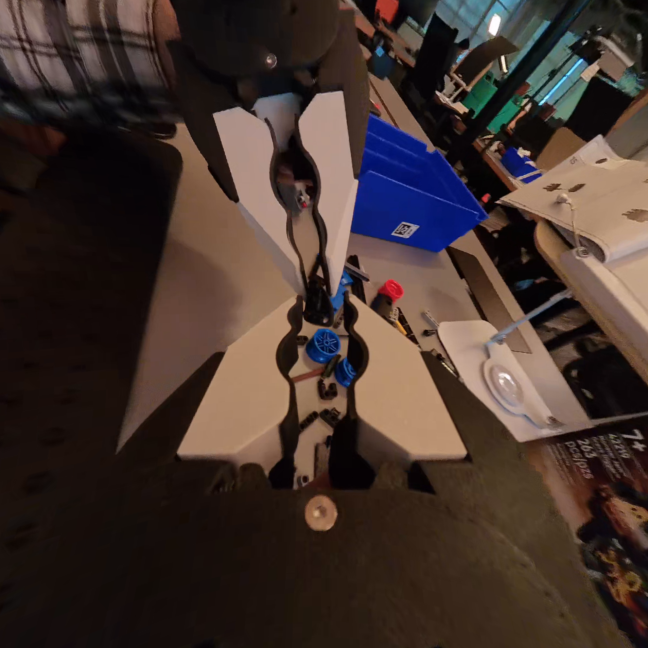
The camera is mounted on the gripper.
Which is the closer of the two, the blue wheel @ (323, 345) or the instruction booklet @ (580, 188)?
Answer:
blue wheel
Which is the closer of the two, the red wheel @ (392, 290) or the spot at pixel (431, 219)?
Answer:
red wheel @ (392, 290)
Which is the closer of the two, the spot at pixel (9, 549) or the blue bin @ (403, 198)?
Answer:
spot at pixel (9, 549)
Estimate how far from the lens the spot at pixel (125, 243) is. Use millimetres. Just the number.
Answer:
231
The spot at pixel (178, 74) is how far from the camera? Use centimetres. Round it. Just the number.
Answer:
13
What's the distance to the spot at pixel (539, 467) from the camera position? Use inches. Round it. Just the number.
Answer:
9
